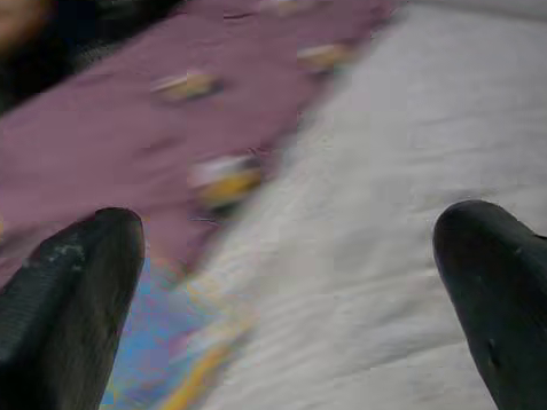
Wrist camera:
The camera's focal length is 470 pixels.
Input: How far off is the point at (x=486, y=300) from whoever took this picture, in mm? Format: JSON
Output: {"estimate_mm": 82}
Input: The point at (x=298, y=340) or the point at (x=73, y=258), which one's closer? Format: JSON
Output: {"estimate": "point at (x=73, y=258)"}
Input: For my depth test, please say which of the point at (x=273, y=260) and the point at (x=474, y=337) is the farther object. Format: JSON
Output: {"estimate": "point at (x=273, y=260)"}
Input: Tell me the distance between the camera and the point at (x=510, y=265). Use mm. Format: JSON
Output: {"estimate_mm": 74}
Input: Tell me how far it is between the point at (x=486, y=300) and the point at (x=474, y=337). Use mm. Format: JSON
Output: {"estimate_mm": 10}
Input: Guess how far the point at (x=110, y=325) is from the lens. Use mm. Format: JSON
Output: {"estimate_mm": 83}
